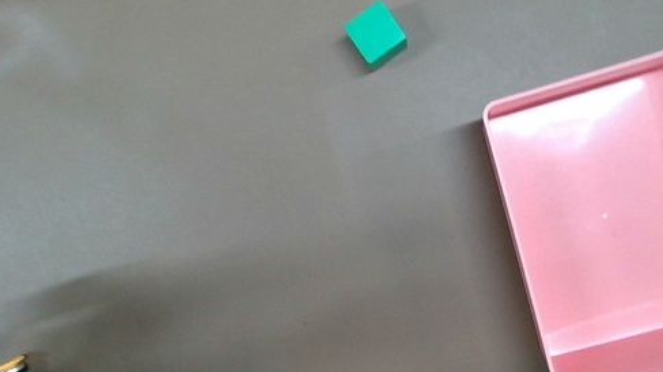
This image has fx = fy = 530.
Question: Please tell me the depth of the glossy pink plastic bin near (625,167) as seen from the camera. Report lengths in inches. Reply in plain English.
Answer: The image puts the glossy pink plastic bin near (625,167) at a depth of 24.0 inches.

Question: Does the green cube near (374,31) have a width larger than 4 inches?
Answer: no

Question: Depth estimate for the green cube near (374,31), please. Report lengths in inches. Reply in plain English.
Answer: Relative to the camera, the green cube near (374,31) sits at a depth of 21.8 inches.

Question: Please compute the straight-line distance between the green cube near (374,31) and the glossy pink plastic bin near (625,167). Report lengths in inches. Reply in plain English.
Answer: The straight-line distance between the green cube near (374,31) and the glossy pink plastic bin near (625,167) is 12.8 inches.

